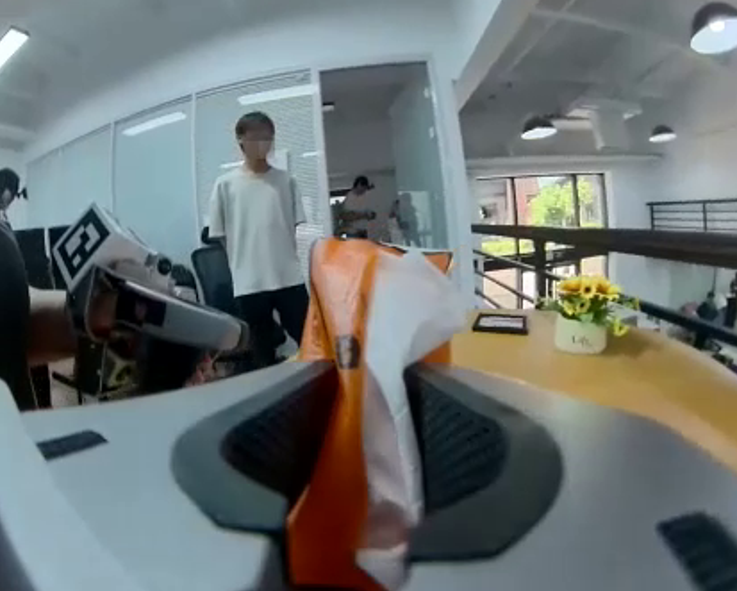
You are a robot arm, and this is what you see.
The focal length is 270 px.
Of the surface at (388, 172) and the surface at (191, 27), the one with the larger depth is the surface at (388, 172).
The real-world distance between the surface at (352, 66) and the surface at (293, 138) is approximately 0.67 m.
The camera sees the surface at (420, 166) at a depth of 1.92 m.
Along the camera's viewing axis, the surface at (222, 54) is 1.38 m out.
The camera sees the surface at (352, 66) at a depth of 1.43 m.
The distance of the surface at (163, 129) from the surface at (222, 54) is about 0.78 m.
